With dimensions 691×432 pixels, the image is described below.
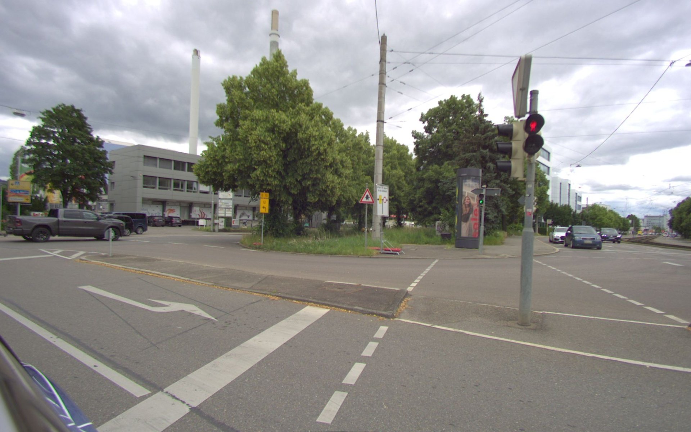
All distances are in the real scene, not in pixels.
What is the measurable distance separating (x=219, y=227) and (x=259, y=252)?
96.8ft

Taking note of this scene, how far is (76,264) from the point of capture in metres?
12.7

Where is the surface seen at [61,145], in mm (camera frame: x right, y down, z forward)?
(-24997, -5988, 32174)

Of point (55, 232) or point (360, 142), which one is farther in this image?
point (360, 142)

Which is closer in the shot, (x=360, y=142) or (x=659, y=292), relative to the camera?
(x=659, y=292)

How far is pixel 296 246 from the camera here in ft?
68.7

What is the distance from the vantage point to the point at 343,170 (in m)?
27.6

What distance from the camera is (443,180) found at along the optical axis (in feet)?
118

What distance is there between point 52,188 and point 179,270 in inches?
1371

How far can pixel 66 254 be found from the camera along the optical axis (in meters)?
15.6

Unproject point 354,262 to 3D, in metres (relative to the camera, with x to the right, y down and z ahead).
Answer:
(0.61, 2.01, 15.52)

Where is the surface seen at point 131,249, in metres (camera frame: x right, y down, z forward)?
(-11.05, 1.80, 19.00)

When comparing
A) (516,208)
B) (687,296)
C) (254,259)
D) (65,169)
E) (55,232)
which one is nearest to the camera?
(687,296)

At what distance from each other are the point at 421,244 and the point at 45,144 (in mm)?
36976

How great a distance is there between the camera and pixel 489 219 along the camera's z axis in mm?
27135

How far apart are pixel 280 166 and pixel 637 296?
65.8 ft

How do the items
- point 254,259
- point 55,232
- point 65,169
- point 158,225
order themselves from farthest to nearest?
1. point 158,225
2. point 65,169
3. point 55,232
4. point 254,259

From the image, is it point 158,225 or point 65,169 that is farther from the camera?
point 158,225

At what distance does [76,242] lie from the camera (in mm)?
22498

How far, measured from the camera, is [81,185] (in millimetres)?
33745

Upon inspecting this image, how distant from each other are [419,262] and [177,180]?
186 feet

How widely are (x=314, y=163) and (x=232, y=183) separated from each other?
689 cm

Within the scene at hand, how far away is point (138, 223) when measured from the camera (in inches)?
1298
